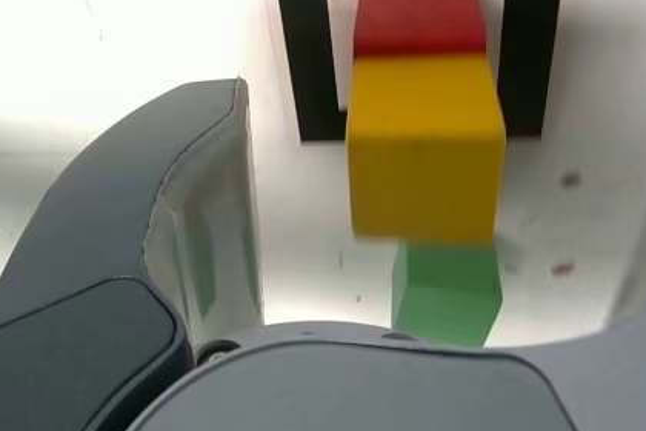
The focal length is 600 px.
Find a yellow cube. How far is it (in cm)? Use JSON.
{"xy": [425, 136], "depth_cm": 15.8}
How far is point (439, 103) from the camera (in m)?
0.166
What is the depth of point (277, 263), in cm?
32.0
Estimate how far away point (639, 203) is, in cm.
25.1
